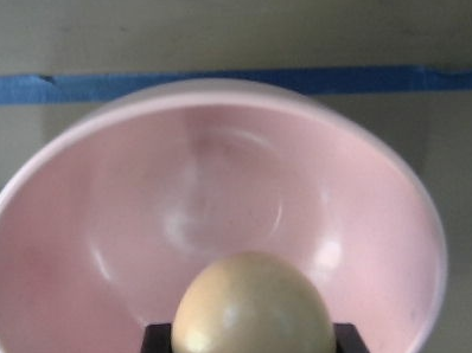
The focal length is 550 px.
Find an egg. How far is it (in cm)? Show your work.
Location: (253, 329)
Opposite edges: (172, 347), (335, 347)
Span in pixels = 335 - 172 = 163 px
Real span: about 4.0 cm
Depth = focal length * real span / span in pixels = 550 * 4.0 / 163 = 13.5 cm
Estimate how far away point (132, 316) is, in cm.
20.7
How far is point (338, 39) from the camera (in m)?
0.178
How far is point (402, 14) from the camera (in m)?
0.175
